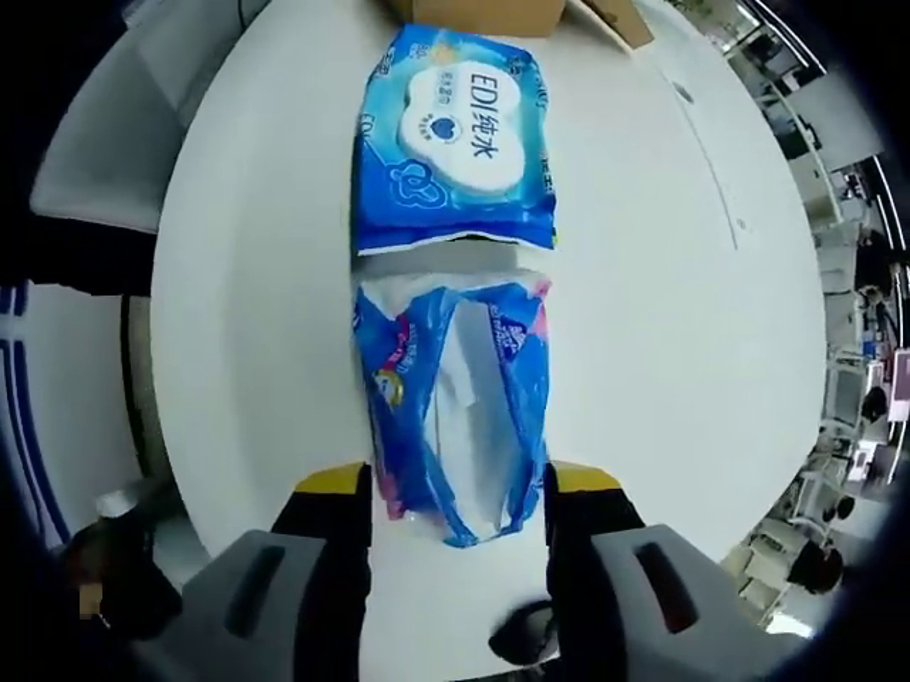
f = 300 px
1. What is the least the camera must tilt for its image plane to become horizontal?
7°
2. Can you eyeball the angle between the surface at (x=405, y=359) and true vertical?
57°
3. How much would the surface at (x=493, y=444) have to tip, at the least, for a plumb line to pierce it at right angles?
3°
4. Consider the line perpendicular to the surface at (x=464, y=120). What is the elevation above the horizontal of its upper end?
86°
